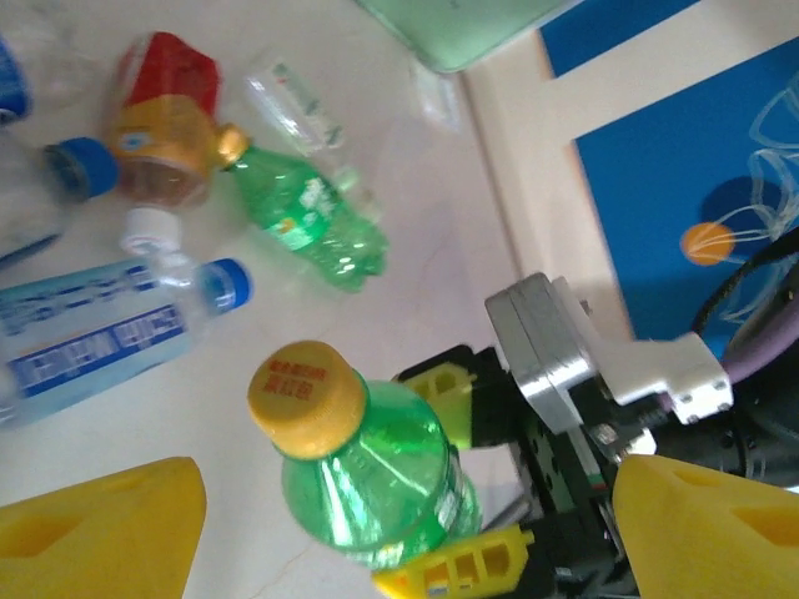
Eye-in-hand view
Query: To carry the orange-brown bottle seen at x=162, y=136 over to the small green bottle seen at x=312, y=225, should the arm head toward the left side of the frame?
Result: No
Query: Cropping steadily from the right border, which object starts losing pixels first: the orange-brown bottle seen at x=162, y=136 or the small green bottle seen at x=312, y=225?
Result: The small green bottle
